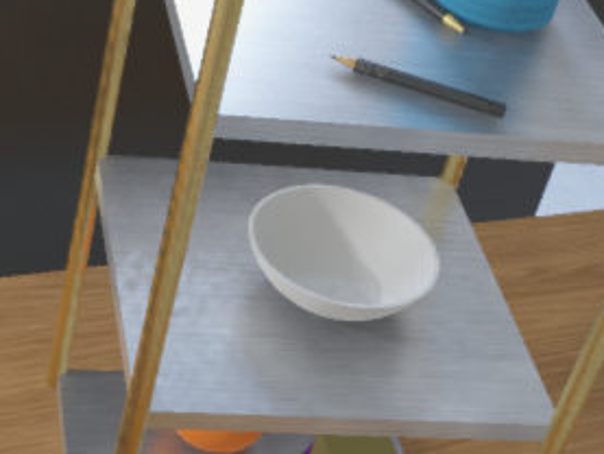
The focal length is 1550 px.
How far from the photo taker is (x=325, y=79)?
2.755 feet

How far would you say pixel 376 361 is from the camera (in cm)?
99.6

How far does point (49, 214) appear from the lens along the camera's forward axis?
1.458 m

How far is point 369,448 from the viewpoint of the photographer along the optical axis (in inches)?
45.83

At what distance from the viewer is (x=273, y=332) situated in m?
0.995

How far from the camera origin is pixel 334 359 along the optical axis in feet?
3.243

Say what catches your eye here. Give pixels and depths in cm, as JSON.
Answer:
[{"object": "bowl", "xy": [341, 252], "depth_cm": 107.2}]

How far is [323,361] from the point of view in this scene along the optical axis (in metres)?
0.984

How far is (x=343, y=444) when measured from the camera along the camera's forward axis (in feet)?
3.810
